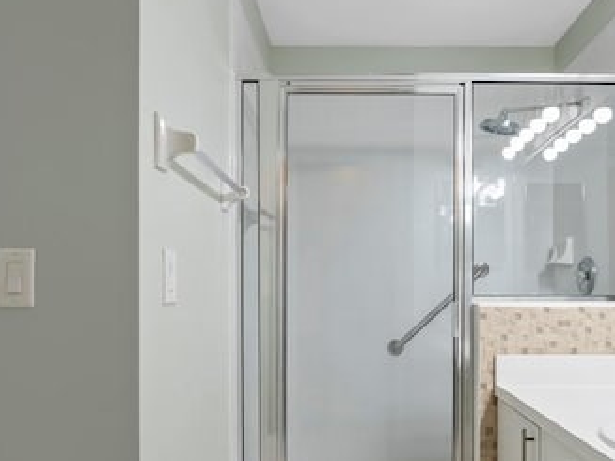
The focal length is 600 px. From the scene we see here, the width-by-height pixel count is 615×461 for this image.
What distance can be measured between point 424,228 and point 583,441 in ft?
3.75

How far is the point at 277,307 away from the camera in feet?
7.55

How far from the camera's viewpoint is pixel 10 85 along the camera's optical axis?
1.25 meters

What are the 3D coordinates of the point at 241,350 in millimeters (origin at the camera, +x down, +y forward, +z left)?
(463, 2278, 246)

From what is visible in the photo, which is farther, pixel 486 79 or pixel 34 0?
pixel 486 79

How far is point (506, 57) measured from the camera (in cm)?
323

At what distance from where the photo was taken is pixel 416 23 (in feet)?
9.84

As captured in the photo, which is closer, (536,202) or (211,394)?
(211,394)

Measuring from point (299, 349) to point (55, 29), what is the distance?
4.67 feet

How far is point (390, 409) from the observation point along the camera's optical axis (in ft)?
7.44

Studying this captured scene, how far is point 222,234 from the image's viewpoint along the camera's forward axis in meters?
2.06

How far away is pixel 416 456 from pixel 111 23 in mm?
1800

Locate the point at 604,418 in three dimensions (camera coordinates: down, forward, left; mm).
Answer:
(499, 1500, -791)

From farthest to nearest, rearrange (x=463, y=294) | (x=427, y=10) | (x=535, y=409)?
1. (x=427, y=10)
2. (x=463, y=294)
3. (x=535, y=409)

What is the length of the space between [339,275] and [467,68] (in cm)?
157

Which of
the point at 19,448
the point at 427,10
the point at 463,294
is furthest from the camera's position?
the point at 427,10

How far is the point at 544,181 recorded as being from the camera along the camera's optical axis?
230 centimetres

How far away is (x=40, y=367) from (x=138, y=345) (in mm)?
191

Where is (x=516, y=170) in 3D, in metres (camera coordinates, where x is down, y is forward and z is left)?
(-0.23, 2.31, -0.81)

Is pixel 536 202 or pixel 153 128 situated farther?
pixel 536 202

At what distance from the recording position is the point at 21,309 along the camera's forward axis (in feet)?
3.98

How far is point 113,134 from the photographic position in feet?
4.04

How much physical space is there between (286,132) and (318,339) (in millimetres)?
807
